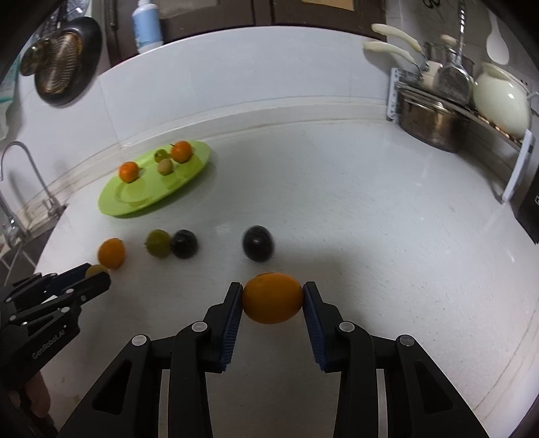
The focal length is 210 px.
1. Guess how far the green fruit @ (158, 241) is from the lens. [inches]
7.1
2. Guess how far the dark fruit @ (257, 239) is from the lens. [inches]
6.7
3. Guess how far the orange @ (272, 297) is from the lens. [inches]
4.0
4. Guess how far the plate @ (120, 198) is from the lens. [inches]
10.8
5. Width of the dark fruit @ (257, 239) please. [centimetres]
2.6
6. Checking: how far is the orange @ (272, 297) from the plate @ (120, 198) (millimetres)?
318
